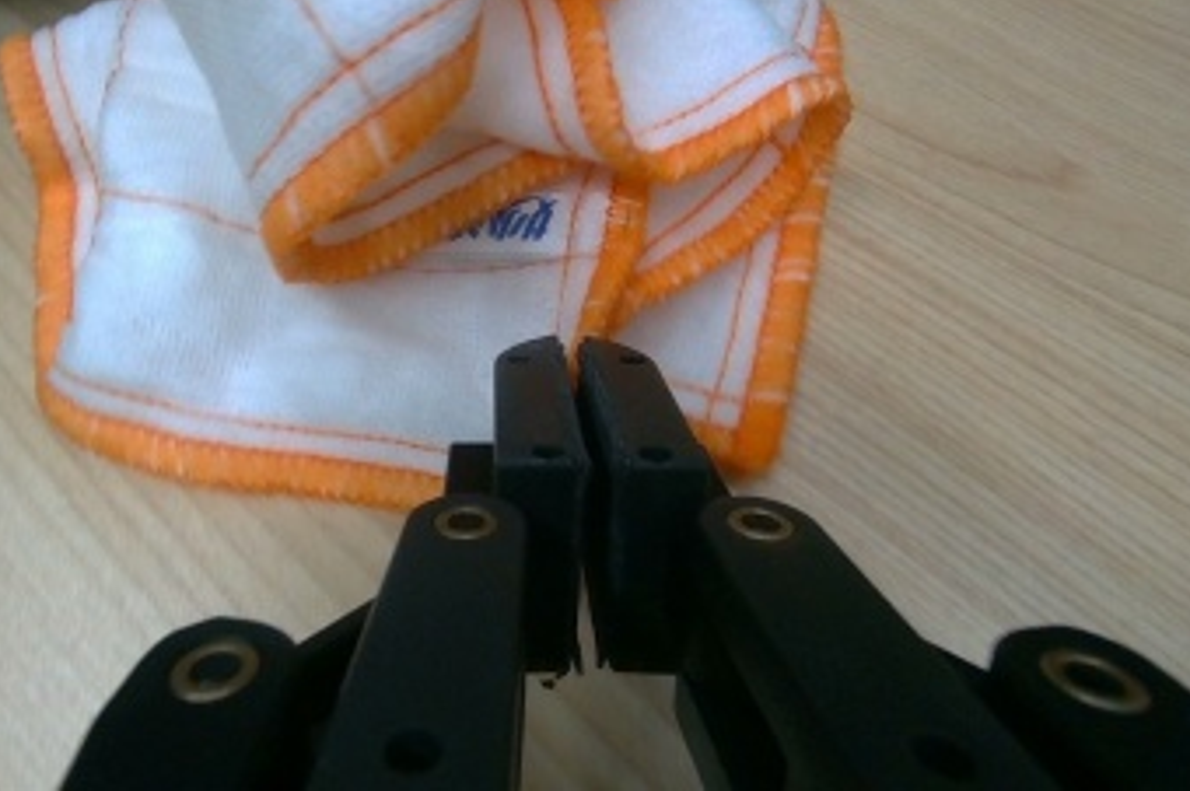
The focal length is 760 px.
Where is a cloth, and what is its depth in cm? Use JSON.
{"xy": [299, 152], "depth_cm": 9.8}
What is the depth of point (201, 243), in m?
0.124
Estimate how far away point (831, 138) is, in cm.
12.8
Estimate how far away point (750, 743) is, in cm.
6.5
